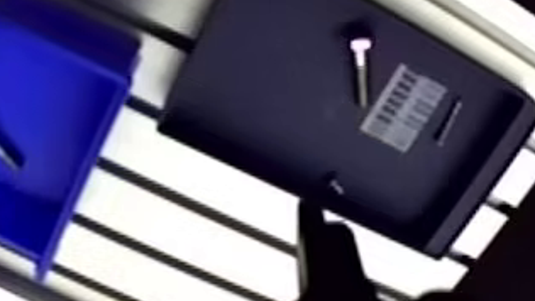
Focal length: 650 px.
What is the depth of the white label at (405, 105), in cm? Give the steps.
Physical size ≈ 5.0 cm
Endpoints: (382, 141), (425, 76)
Size in pixels = √((425 - 382)² + (141 - 76)²) = 78 px
Depth = focal length · physical size / size in pixels = 650 · 5.0 / 78 = 41.7 cm
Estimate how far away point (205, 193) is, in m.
0.44
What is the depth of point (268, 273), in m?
0.47
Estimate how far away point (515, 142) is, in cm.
39.2
